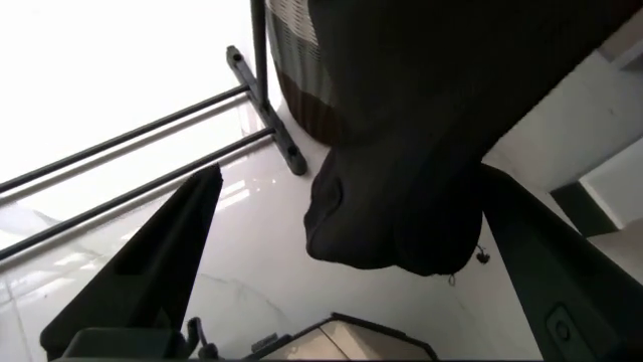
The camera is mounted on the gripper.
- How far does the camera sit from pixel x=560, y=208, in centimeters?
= 88.3
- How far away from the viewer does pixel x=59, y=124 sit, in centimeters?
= 78.2
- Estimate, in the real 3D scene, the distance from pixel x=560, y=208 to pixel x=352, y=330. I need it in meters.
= 0.745
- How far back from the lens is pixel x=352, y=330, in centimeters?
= 47.7
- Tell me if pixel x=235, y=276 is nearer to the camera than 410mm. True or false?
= false
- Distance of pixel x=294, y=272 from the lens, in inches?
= 29.1
